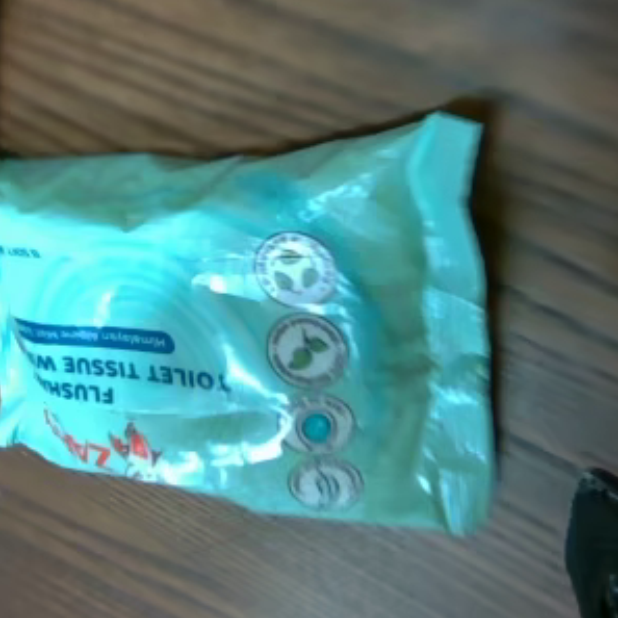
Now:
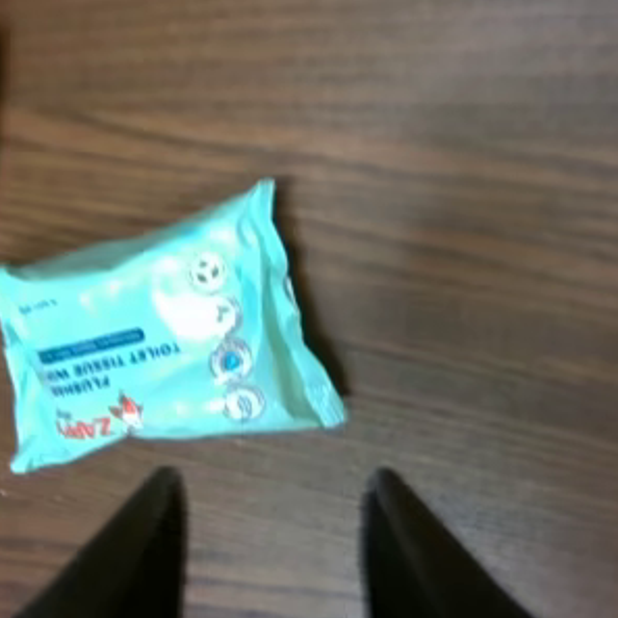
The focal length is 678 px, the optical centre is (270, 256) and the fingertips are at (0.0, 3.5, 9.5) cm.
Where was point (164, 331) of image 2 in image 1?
[206, 351]
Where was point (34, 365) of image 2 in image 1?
[13, 332]
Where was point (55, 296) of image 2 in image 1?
[38, 245]
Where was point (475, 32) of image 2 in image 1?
out of view
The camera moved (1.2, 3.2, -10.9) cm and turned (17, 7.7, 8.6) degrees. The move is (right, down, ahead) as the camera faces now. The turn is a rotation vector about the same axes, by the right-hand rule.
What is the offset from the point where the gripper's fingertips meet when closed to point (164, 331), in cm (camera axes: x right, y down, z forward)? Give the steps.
Match in image 1: (206, 351)
Lens distortion: small
With the camera's turn undone = (206, 351) rotated by (-17, -7.7, -8.6) degrees = (134, 593)
Shift in y = 593 − 331 = 262 px
Pixels from centre = 593 − 256 = 337 px
Depth = (focal length × move down − pixels from centre × move ahead) / shift = (678 × 3.2 − 337 × (-10.9)) / 262 = (2169.6 − (-3673.3)) / 262 = 5842.9 / 262 = 22.3 cm
Right of the camera = (x − centre x) × depth / focal length = (164 − 270) × 22.3 / 678 = -3.5 cm
Down from the camera = (y − centre y) × depth / focal length = (331 − 256) × 22.3 / 678 = 2.5 cm
Offset = (right, down, depth) − fingertips = (-3.5, 2.5, 22.3) − (0.0, 3.5, 9.5) = (-3.5, -1.0, 12.8) cm
Between the fingers? no
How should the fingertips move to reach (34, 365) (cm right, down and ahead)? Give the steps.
Match in image 1: (13, 332)
Lens distortion: small
With the camera's turn undone = (13, 332) rotated by (-17, -7.7, -8.6) degrees = (-95, 615)
Shift in y = 615 − 365 = 250 px
Pixels from centre = 615 − 256 = 359 px
Depth = (focal length × move down − pixels from centre × move ahead) / shift = (678 × 3.2 − 359 × (-10.9)) / 250 = (2169.6 − (-3913.1)) / 250 = 6082.7 / 250 = 24.3 cm
Right of the camera = (x − centre x) × depth / focal length = (34 − 270) × 24.3 / 678 = -8.5 cm
Down from the camera = (y − centre y) × depth / focal length = (365 − 256) × 24.3 / 678 = 3.9 cm
Offset = (right, down, depth) − fingertips = (-8.5, 3.9, 24.3) − (0.0, 3.5, 9.5) = (-8.5, 0.4, 14.8) cm
Between the fingers? no
